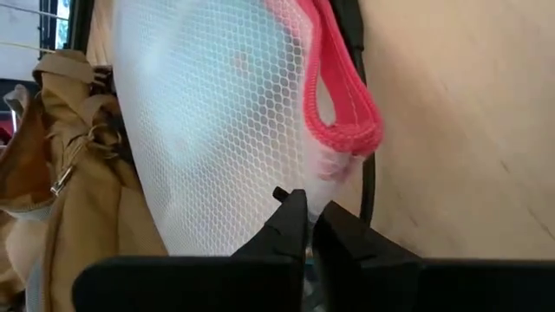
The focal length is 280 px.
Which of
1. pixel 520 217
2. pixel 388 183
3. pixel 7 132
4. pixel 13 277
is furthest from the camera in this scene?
pixel 7 132

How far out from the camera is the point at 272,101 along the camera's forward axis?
0.466 ft

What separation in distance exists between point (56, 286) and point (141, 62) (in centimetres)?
16.7

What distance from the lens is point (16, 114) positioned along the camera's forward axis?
337 millimetres

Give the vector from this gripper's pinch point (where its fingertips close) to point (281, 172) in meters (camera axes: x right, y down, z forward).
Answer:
(-0.009, -0.013, 0.026)

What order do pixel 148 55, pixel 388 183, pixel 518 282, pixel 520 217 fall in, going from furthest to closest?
pixel 148 55
pixel 388 183
pixel 520 217
pixel 518 282

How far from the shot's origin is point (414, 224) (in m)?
0.12

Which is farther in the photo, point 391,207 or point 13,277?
point 13,277

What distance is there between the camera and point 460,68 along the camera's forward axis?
0.336 feet

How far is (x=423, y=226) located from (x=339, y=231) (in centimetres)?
6.1

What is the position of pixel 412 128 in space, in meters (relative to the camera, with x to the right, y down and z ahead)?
(0.055, -0.012, 0.116)

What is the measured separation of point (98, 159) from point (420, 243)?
0.28 m

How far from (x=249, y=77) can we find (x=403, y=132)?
0.08m

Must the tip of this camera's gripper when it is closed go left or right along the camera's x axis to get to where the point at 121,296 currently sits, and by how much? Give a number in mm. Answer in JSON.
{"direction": "left", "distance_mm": 30}

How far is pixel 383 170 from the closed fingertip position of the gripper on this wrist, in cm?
4.2

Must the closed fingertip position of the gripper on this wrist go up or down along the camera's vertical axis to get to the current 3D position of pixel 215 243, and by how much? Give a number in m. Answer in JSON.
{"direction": "down", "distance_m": 0.030}

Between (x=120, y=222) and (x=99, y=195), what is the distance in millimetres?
34

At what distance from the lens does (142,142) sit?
223 mm

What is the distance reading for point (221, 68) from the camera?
0.553 ft

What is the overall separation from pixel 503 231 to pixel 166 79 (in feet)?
0.68

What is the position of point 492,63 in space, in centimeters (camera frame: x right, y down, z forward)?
(7.3, -3.3, 9.5)

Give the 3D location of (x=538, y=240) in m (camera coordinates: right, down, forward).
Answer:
(0.083, 0.026, 0.089)

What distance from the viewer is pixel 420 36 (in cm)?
11.2

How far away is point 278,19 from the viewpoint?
0.459 feet

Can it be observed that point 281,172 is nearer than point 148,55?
Yes

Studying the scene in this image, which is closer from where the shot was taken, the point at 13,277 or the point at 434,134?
the point at 434,134

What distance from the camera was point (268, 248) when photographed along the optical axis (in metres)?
0.06
